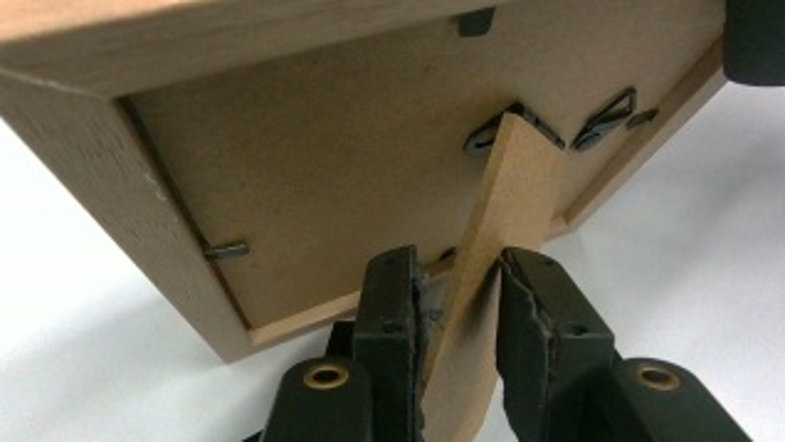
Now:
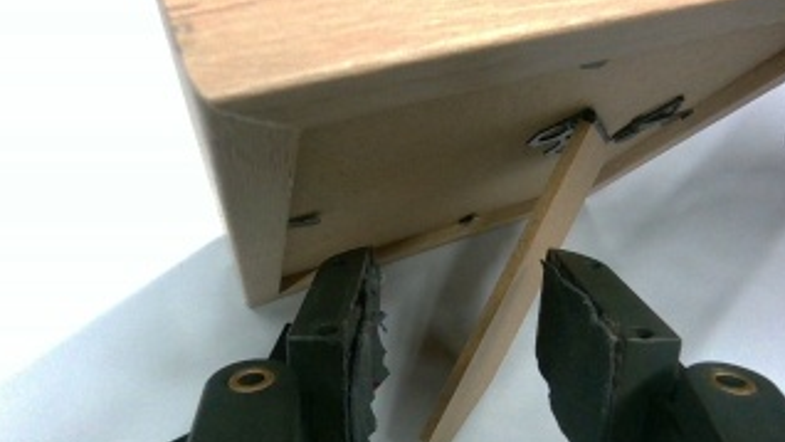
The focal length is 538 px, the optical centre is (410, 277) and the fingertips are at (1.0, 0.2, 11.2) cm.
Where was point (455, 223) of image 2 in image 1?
[436, 260]
